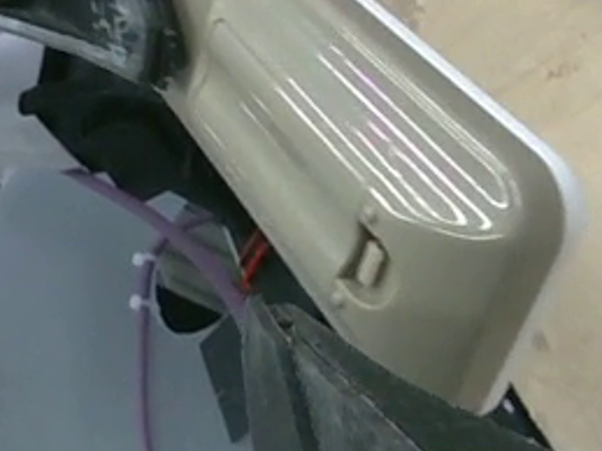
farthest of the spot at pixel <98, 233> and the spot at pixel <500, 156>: the spot at pixel <98, 233>
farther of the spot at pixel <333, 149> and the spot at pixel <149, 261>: the spot at pixel <149, 261>
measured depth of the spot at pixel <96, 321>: 625mm
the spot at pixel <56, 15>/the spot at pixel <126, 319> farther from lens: the spot at pixel <126, 319>
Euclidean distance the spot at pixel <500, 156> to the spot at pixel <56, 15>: 129mm
